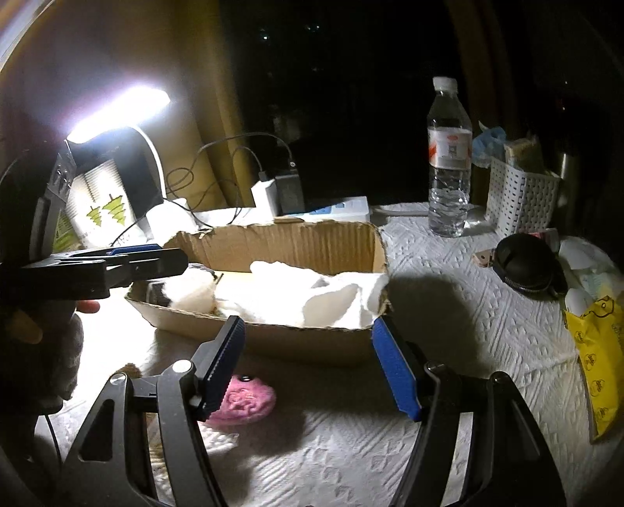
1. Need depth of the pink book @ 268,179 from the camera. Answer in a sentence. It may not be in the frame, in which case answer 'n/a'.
n/a
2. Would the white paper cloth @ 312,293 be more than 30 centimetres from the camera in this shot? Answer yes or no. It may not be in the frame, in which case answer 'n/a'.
No
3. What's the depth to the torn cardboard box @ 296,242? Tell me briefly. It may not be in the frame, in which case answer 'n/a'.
26.5 centimetres from the camera.
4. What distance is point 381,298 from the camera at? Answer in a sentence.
The depth is 15.8 centimetres.
